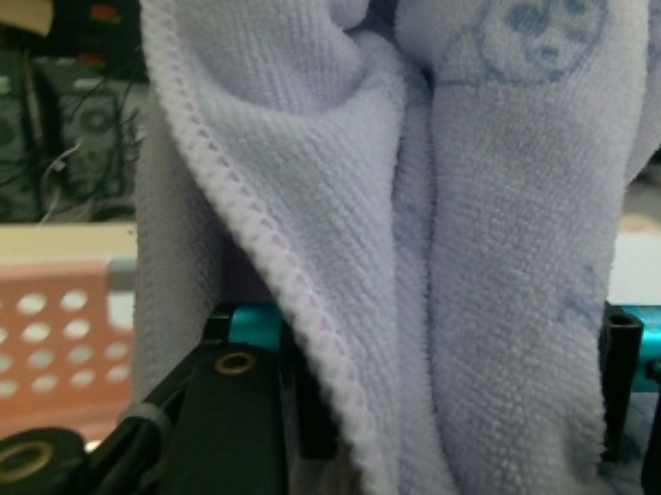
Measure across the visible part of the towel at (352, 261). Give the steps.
Physical span: about 8.3 cm
Endpoints: (140, 261), (609, 261)
Span in the image = 609 - 140 = 469 px
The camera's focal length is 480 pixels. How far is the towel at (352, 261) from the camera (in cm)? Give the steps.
Depth = focal length * physical span / span in the image = 480 * 8.3 / 469 = 8.5 cm
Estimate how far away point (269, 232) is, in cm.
6.9
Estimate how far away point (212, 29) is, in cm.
7.4
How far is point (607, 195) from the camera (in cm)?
7.5
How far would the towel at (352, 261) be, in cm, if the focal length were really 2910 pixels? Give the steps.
Depth = focal length * physical span / span in the image = 2910 * 8.3 / 469 = 51.5 cm
